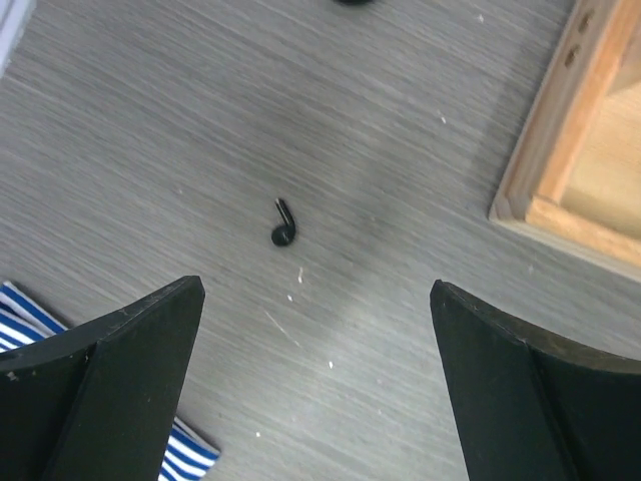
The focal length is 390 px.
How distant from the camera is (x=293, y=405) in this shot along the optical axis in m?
0.277

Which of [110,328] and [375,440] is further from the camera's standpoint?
[375,440]

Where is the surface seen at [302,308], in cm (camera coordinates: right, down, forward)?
(-1.2, 4.5, 27.3)

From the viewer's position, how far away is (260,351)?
10.81 inches

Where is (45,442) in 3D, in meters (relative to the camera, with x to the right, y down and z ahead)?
(-0.047, 0.034, 0.066)

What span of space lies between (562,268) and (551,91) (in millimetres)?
118

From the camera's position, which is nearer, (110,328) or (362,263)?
(110,328)

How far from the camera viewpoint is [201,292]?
0.497ft

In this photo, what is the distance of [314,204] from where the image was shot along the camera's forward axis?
269 mm

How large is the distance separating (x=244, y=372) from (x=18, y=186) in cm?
20.1

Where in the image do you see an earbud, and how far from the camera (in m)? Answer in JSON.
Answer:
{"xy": [283, 228], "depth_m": 0.264}

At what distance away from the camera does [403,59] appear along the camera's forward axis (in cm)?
26.3

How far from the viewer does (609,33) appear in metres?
0.212

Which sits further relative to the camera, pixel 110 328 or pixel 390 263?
pixel 390 263

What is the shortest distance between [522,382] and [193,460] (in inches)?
10.08

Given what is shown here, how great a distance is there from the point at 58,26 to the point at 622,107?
38.2 cm

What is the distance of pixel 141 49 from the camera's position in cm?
26.1

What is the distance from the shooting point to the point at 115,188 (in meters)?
0.267
